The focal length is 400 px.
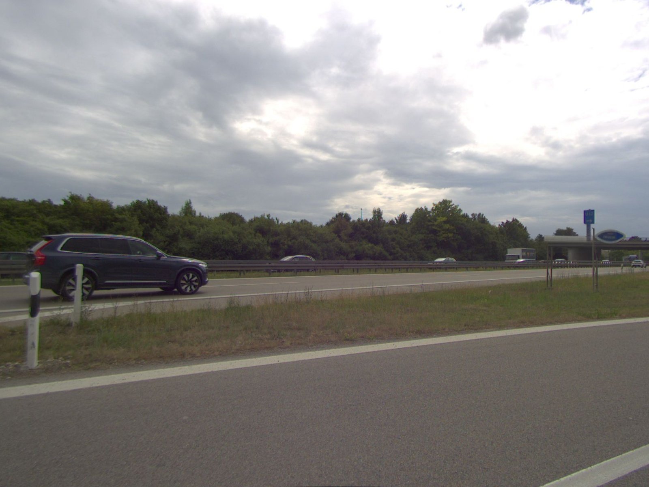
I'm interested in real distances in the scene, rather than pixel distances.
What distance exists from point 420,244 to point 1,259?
6160 centimetres

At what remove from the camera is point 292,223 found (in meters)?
58.2

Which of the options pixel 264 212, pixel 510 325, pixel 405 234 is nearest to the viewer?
pixel 510 325

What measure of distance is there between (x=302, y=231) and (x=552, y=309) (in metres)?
46.3

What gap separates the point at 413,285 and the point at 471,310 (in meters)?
6.41

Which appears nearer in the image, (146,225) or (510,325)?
(510,325)

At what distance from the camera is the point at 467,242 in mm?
77812

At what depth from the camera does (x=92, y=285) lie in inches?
440

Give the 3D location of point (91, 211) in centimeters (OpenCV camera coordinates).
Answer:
(-2212, -295, 3895)

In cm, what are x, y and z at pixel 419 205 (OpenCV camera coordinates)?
(1765, -678, 7350)

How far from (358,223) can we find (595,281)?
40.8m

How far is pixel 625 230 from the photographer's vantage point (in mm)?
15655

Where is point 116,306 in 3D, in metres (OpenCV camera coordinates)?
(-4.67, 1.37, 9.19)

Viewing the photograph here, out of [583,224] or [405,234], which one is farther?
[405,234]

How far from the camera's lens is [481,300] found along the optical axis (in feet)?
38.7

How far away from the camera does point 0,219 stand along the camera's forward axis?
32.1 meters

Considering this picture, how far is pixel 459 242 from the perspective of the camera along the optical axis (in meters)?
74.7

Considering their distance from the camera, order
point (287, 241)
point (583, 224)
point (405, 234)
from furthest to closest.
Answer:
point (405, 234)
point (287, 241)
point (583, 224)

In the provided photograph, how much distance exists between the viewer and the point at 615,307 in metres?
9.83

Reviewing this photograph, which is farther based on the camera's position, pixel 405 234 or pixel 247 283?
pixel 405 234

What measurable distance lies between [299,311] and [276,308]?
54 cm

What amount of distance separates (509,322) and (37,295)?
11.9 meters

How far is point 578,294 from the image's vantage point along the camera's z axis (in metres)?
13.5
